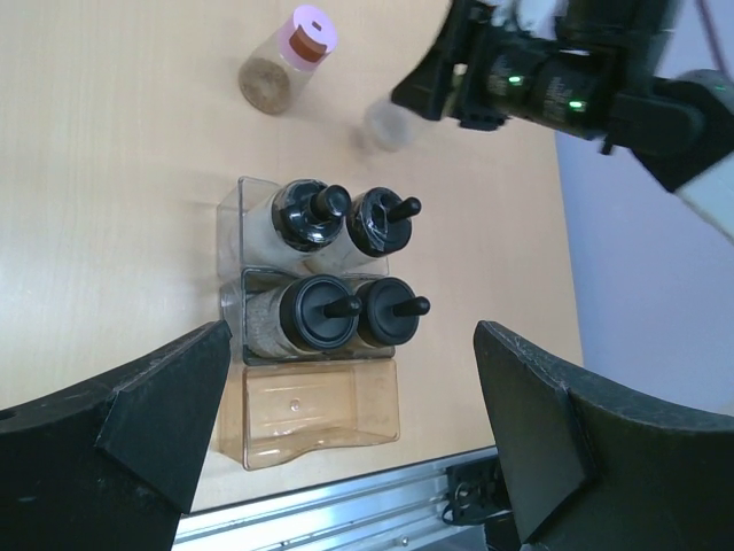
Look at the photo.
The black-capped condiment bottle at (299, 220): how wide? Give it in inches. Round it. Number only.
2

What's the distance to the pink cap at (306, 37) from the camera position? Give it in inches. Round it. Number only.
16

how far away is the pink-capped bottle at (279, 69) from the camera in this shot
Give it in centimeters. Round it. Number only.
43

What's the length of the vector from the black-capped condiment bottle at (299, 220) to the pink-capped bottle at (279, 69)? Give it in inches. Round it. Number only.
7

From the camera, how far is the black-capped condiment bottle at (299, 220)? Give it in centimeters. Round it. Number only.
35

